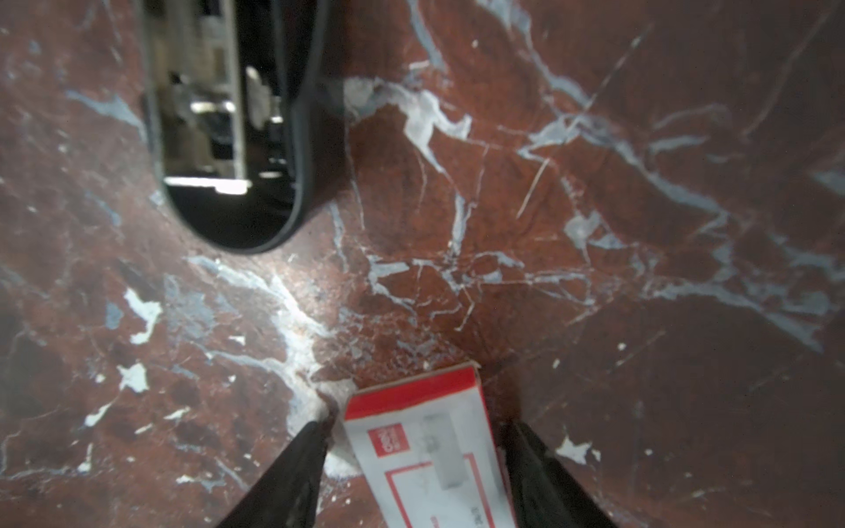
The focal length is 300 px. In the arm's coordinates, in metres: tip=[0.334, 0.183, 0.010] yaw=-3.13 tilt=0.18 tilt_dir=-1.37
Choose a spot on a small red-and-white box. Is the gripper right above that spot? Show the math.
Small red-and-white box: at (418, 422)
Going straight down, the gripper lands at: (408, 436)
Error right in the image: about 0.003 m
Error up in the image: about 0.014 m
Image right, in the arm's axes = (cos(yaw), sin(yaw)) = (cos(-3.13), sin(-3.13)) = (-1.000, -0.012)
Image up, in the arm's axes = (-sin(yaw), cos(yaw)) = (0.012, -1.000)
Move = error right * image right + error up * image up = 0.003 * (-1.000, -0.012) + 0.014 * (0.012, -1.000) = (-0.003, -0.014) m
Target = tip + move = (0.334, 0.183) + (-0.003, -0.014) = (0.331, 0.169) m
Length of the move = sqrt((-0.003)^2 + (-0.014)^2) = 0.014 m
Lined up (within 0.02 m)? 0.014 < 0.02, so yes
